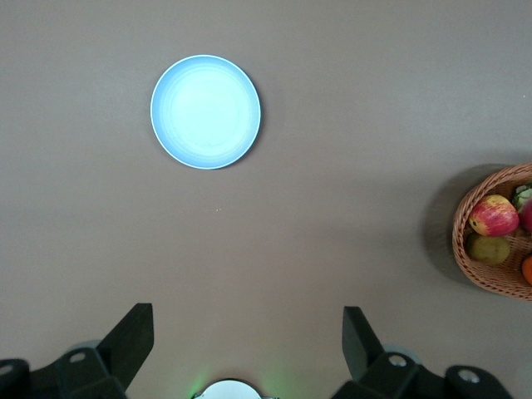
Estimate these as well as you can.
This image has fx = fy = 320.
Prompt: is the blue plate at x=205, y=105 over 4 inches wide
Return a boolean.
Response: True

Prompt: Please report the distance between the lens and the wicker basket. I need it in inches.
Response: 24.3

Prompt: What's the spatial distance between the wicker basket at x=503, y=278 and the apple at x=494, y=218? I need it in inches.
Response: 6.2

